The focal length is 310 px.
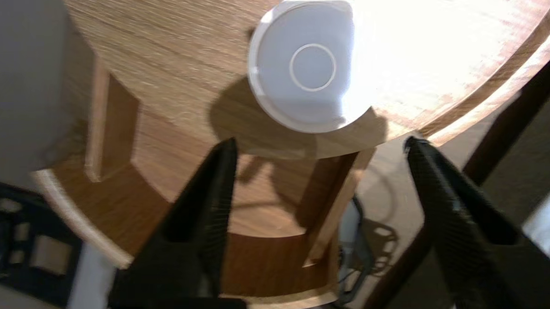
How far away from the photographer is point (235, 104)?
9.23 inches

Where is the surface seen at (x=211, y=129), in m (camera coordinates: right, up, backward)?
(-0.051, 0.020, -0.245)

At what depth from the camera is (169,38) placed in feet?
0.753

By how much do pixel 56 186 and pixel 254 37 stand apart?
265 mm

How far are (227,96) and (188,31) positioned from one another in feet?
0.177

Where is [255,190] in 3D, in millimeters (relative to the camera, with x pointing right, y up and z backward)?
(-24, -46, -392)

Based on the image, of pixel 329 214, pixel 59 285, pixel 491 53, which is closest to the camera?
pixel 491 53

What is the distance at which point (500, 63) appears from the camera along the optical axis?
7.59 inches

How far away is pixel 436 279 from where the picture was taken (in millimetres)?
706

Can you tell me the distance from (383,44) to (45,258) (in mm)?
551

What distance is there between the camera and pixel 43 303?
0.493m

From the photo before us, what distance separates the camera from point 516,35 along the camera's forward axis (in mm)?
185

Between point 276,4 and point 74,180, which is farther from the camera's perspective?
point 74,180

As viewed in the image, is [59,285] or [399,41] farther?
[59,285]

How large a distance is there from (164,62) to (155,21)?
0.029 metres

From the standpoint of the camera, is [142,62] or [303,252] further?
[303,252]

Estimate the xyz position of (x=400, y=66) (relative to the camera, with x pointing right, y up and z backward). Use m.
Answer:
(0.086, 0.060, -0.204)

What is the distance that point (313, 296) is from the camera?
29.6cm

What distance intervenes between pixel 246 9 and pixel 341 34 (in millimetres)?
68

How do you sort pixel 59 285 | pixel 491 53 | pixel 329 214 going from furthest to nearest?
pixel 59 285 → pixel 329 214 → pixel 491 53

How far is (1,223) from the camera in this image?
0.464 m

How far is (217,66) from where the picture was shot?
228mm
